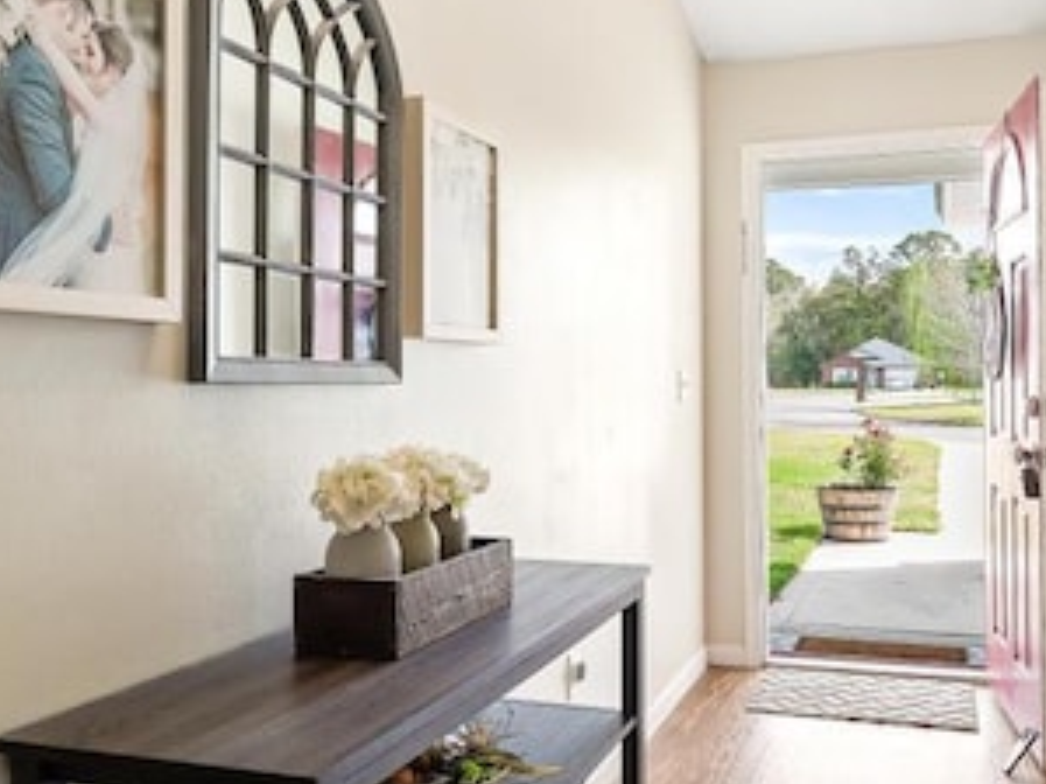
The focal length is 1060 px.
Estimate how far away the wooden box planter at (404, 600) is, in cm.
140.8
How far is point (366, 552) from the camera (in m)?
1.429
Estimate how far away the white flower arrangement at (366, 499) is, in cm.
140.7
